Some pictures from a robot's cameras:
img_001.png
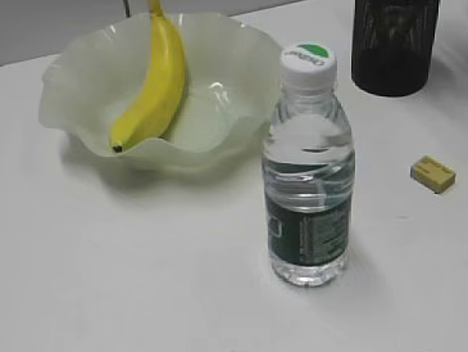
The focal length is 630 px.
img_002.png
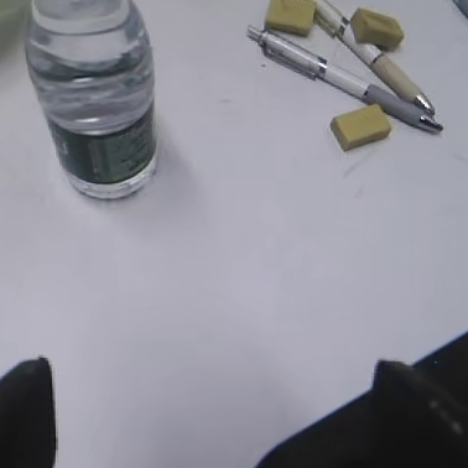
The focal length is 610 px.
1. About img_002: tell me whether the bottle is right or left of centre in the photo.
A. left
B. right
A.
